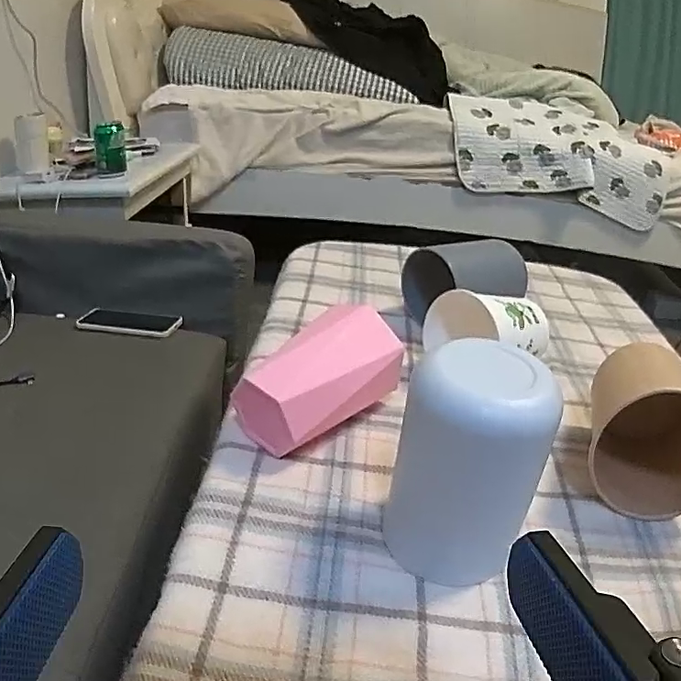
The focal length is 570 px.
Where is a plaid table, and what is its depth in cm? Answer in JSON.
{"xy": [369, 651], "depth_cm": 22.2}
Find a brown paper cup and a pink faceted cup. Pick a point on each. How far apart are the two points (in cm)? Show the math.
Brown paper cup: at (656, 428), depth ≈ 33.0 cm
Pink faceted cup: at (320, 376), depth ≈ 31.8 cm
Gap across the image ≈ 23.7 cm
Depth gap = 33.0 − 31.8 = 1.2 cm
Straight-line distance = √(gap across the image² + depth gap²) = √(23.7² + 1.2²) = 23.7 cm
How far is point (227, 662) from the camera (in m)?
0.22
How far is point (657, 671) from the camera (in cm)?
6.3
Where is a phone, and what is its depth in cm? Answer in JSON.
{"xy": [128, 324], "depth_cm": 87.0}
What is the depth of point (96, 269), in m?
0.87
